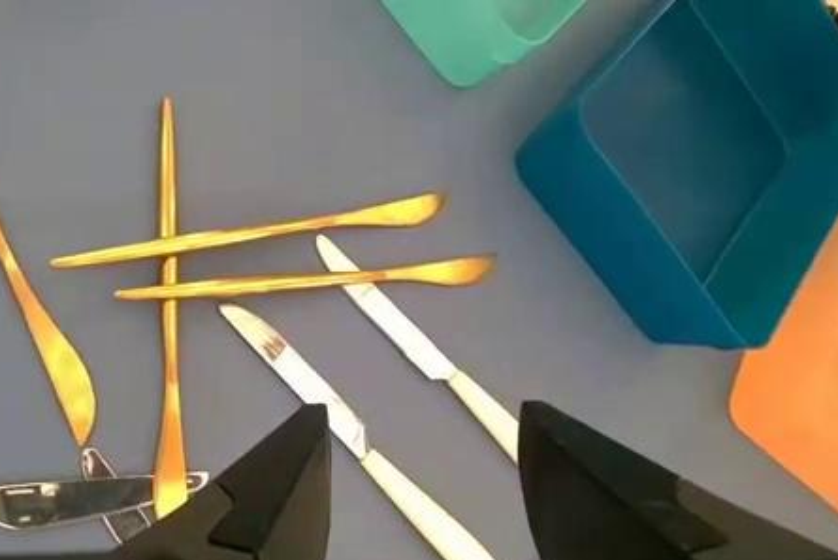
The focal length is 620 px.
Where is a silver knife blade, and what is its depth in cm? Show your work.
Position in the image: (262, 338)
Edge pixels: (232, 304), (368, 448)
Apparent size = sqrt((368 - 232)**2 + (448 - 304)**2) = 198 px
Real size ~ 10.2 cm
Distance = focal length * real size / apparent size = 620 * 10.2 / 198 = 31.9 cm
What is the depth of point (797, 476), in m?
0.450
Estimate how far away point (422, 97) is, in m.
0.367
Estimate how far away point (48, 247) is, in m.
0.278
